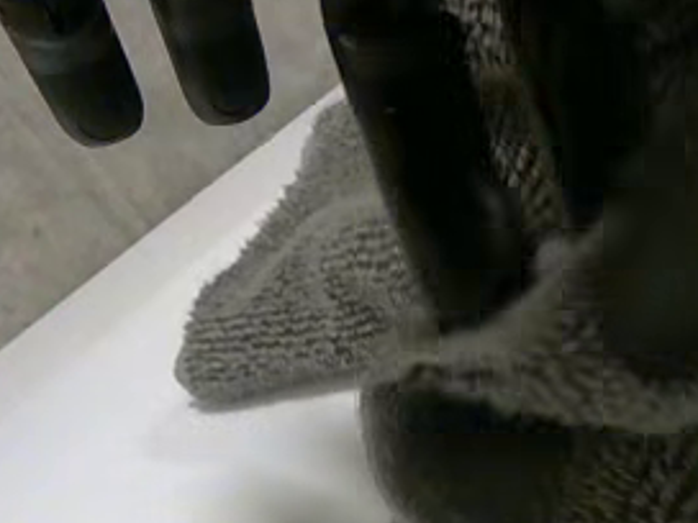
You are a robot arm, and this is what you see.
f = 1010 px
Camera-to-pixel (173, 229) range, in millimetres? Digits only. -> 602
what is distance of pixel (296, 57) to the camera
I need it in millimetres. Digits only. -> 683
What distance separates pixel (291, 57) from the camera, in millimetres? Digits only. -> 681
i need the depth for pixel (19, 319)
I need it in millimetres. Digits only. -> 603
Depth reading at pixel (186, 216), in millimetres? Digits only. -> 611
